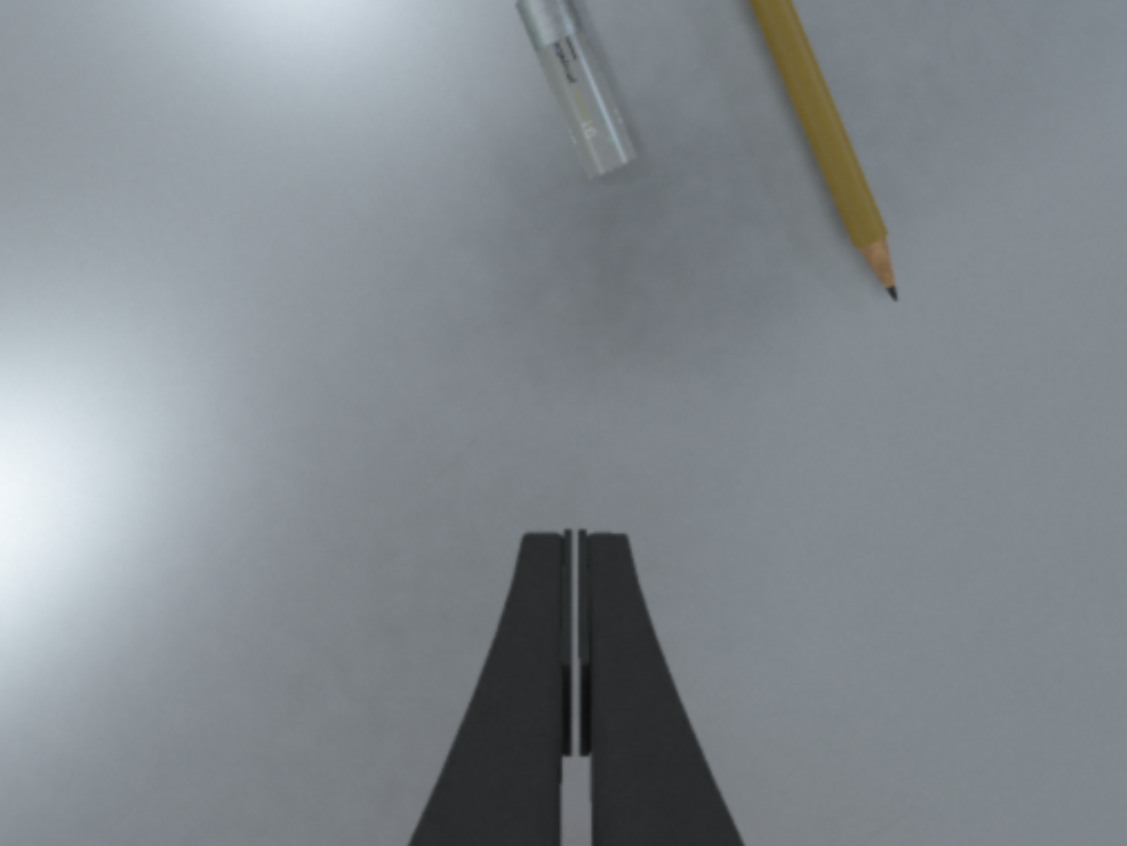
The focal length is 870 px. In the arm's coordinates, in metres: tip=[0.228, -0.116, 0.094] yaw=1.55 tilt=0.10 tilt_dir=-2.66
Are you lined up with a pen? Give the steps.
Pen: at (797, 68)
Spot straight below the gripper: (593, 359)
Gap right in the image ≈ 0.052 m
Gap up in the image ≈ 0.083 m
Image right, in the arm's axes = (cos(yaw), sin(yaw)) = (cos(1.55), sin(1.55)) = (0.021, 1.000)
Image up, in the arm's axes = (-sin(yaw), cos(yaw)) = (-1.000, 0.021)
Move = gap right * image right + gap up * image up = 0.052 * (0.021, 1.000) + 0.083 * (-1.000, 0.021) = (-0.082, 0.054) m
Target = tip + move = (0.228, -0.116) + (-0.082, 0.054) = (0.146, -0.062) m
Distance to move = sqrt((-0.082)^2 + 0.054^2) = 0.098 m
Lined up (within 0.02 m)? 0.098 >= 0.02, so no
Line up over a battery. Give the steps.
Battery: at (574, 77)
Spot straight below the gripper: (593, 359)
Gap right in the image ≈ -0.006 m
Gap up in the image ≈ 0.082 m
Image right, in the arm's axes = (cos(yaw), sin(yaw)) = (cos(1.55), sin(1.55)) = (0.021, 1.000)
Image up, in the arm's axes = (-sin(yaw), cos(yaw)) = (-1.000, 0.021)
Move = gap right * image right + gap up * image up = -0.006 * (0.021, 1.000) + 0.082 * (-1.000, 0.021) = (-0.082, -0.004) m
Target = tip + move = (0.228, -0.116) + (-0.082, -0.004) = (0.146, -0.120) m
Distance to move = sqrt((-0.082)^2 + (-0.004)^2) = 0.082 m
Already lined up (within 0.02 m)? 0.082 >= 0.02, so no
